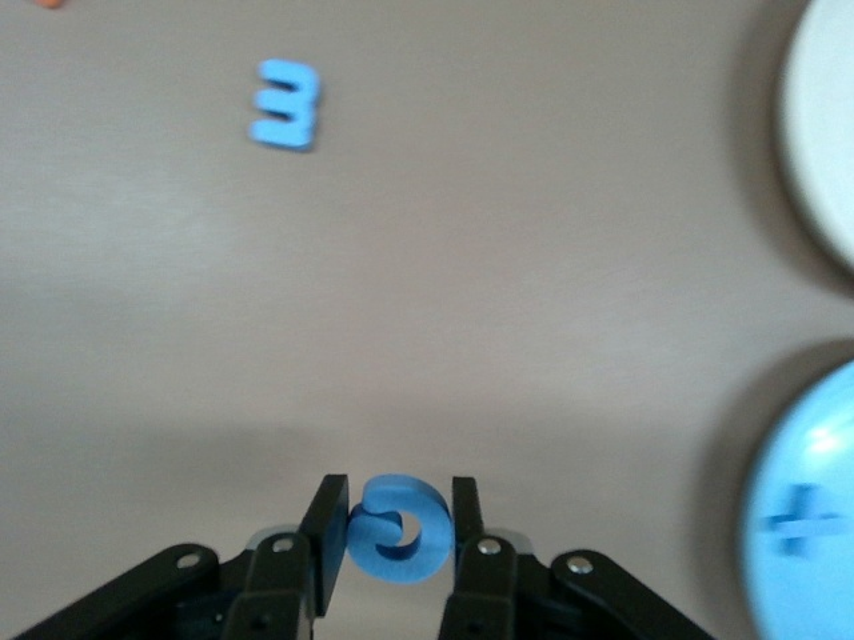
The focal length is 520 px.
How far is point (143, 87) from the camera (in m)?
0.222
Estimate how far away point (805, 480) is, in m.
0.249
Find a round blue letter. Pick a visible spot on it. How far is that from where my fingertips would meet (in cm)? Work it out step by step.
Where the fingertips would meet: pixel (398, 521), depth ≈ 16.4 cm
Round blue letter: pixel (396, 532), depth ≈ 14.9 cm
Ahead = object depth − fingertip depth = 14.9 − 16.4 = -1.5 cm
Right of the fingertips ≈ 0.0 cm
Down from the fingertips ≈ -0.2 cm
Straight-line distance = √(ahead² + right² + down²) = √((-1.5)² + 0.0² + (-0.2)²) = 1.5 cm
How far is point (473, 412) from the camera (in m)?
0.238
